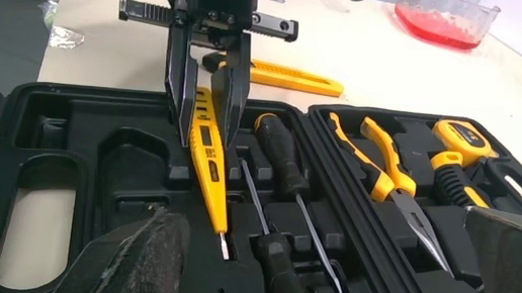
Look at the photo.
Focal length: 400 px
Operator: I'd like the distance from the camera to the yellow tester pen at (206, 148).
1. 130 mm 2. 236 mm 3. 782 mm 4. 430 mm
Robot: 2
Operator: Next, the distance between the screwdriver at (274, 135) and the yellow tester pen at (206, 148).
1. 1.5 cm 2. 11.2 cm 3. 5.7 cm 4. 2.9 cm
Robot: 3
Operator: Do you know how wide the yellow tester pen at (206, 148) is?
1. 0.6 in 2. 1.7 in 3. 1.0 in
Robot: 1
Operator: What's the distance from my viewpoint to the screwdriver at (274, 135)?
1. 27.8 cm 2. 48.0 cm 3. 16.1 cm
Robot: 1
